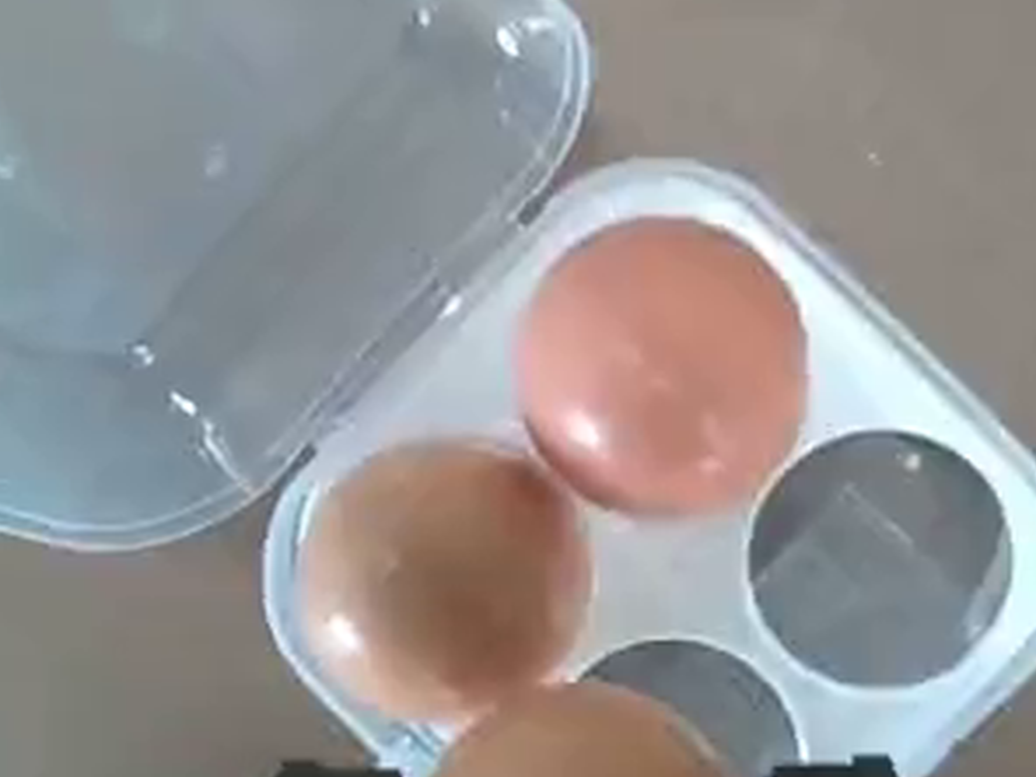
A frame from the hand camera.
The span of the orange-brown egg at (442, 558) from edge to edge is 4 centimeters.
